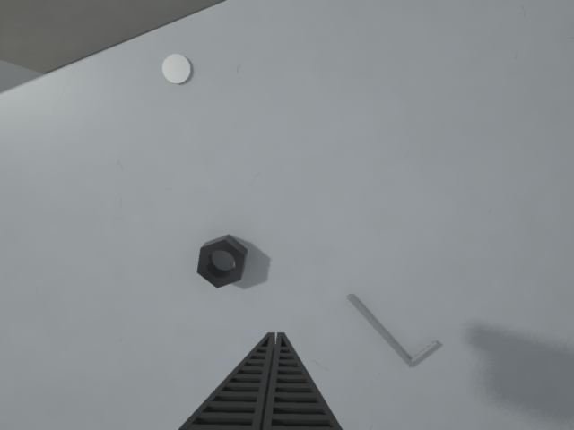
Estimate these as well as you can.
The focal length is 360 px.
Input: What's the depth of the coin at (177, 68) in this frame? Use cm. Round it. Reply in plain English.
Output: Seen from the camera, the coin at (177, 68) lies at a depth of 25 centimetres.
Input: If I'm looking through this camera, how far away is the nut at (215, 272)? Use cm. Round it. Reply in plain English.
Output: As far as I can tell, the nut at (215, 272) is 26 centimetres from the camera.
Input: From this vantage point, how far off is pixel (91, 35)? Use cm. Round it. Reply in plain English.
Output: Along the camera's viewing axis, pixel (91, 35) is 90 centimetres out.
